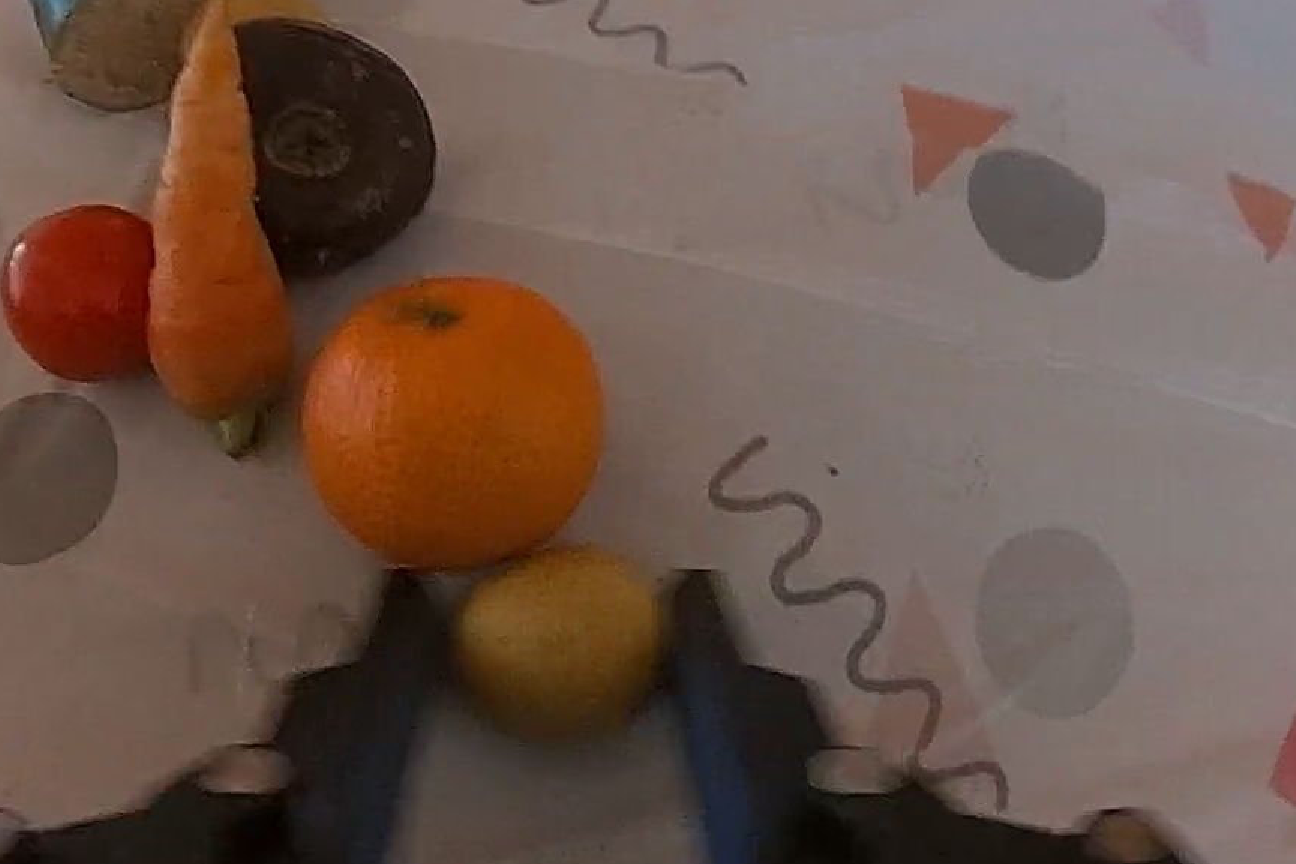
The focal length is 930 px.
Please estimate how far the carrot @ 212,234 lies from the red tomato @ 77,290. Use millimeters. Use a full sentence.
The distance separating the carrot @ 212,234 and the red tomato @ 77,290 is roughly 26 millimetres.

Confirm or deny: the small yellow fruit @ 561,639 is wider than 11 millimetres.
Yes

